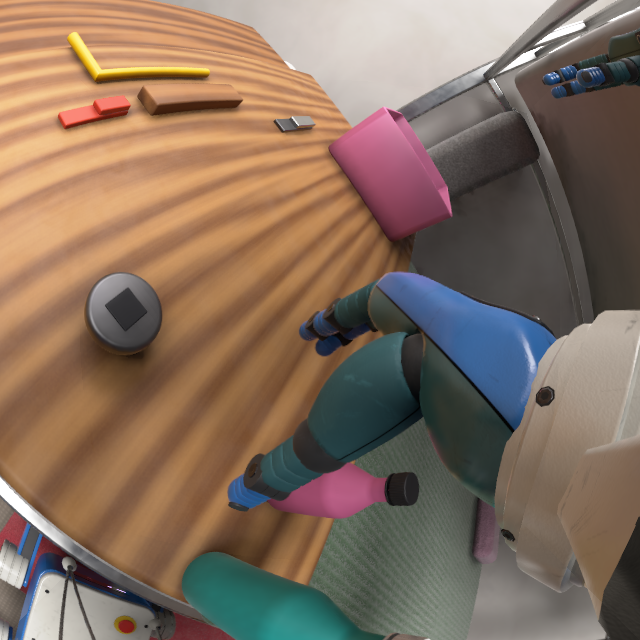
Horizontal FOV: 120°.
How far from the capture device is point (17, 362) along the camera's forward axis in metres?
0.123

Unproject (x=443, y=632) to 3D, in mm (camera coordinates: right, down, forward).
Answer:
(441, 1117, 614)

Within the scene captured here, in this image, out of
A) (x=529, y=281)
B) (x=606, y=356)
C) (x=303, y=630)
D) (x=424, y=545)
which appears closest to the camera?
(x=606, y=356)

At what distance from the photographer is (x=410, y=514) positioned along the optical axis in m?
0.677

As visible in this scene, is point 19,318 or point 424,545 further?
point 424,545

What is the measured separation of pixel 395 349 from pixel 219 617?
0.188m

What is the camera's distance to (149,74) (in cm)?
25.5

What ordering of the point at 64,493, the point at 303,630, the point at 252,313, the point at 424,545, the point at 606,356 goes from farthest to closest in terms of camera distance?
the point at 424,545
the point at 252,313
the point at 64,493
the point at 303,630
the point at 606,356

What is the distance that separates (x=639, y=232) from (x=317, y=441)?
82.4cm

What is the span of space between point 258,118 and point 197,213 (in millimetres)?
276

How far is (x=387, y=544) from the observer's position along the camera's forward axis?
0.567m

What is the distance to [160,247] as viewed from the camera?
0.237 metres

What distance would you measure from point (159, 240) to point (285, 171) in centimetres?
27.0

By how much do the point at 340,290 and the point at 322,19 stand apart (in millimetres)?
1373

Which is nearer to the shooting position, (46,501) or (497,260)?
(46,501)

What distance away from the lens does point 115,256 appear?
20.1cm

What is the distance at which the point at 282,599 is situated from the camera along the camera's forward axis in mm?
112

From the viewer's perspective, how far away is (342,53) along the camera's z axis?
98.3 cm

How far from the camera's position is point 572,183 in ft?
2.363

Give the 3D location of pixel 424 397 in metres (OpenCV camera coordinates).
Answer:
(0.027, 0.020, 0.074)

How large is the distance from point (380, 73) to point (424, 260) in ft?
3.044

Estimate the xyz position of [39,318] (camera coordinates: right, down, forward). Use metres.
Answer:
(-0.186, -0.001, 0.143)

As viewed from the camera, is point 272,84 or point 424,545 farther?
point 424,545
